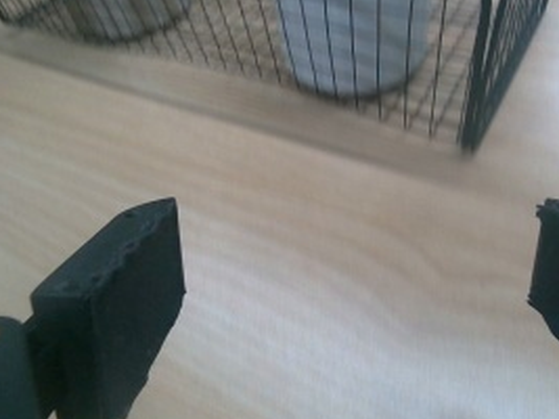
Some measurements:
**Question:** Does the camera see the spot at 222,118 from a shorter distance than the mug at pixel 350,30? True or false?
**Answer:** False

